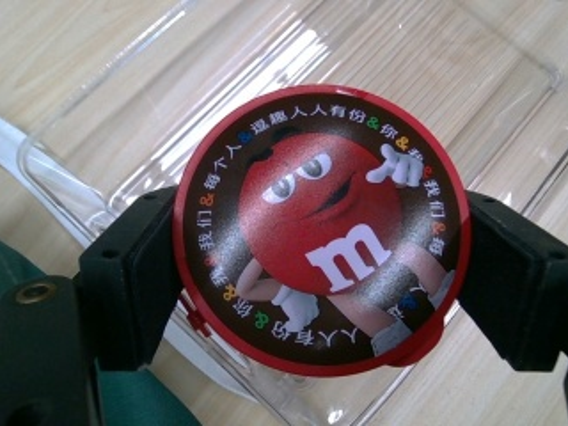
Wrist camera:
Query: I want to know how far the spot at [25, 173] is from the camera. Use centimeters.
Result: ~22.1 centimeters
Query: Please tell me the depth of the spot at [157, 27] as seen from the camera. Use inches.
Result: ~9.6 inches
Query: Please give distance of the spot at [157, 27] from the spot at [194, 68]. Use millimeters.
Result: ~38 millimeters
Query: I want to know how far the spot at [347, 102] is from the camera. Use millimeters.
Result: ~75 millimeters
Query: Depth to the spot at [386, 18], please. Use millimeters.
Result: ~249 millimeters
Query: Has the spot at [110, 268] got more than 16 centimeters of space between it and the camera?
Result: no
